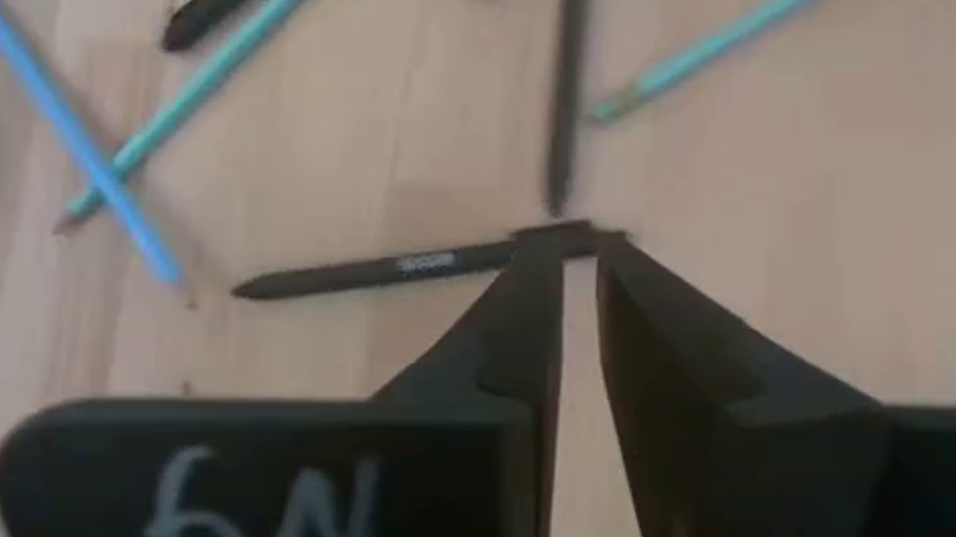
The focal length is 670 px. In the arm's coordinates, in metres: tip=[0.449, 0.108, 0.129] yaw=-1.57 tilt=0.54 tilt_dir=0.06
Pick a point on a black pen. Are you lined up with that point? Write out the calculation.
Black pen: pixel (409, 266)
Going straight down, the gripper lands at: (552, 290)
Error right in the image ≈ -0.051 m
Error up in the image ≈ 0.008 m
Image right, in the arm's axes = (cos(yaw), sin(yaw)) = (cos(-1.57), sin(-1.57)) = (0.001, -1.000)
Image up, in the arm's axes = (-sin(yaw), cos(yaw)) = (1.000, 0.001)
Move = error right × image right + error up × image up = -0.051 × (0.001, -1.000) + 0.008 × (1.000, 0.001) = (0.008, 0.051) m
Target = tip + move = (0.449, 0.108) + (0.008, 0.051) = (0.457, 0.159) m
Length of the move = √(0.008² + 0.051²) = 0.052 m
Lined up (within 0.02 m)? 0.052 ≥ 0.02, so no
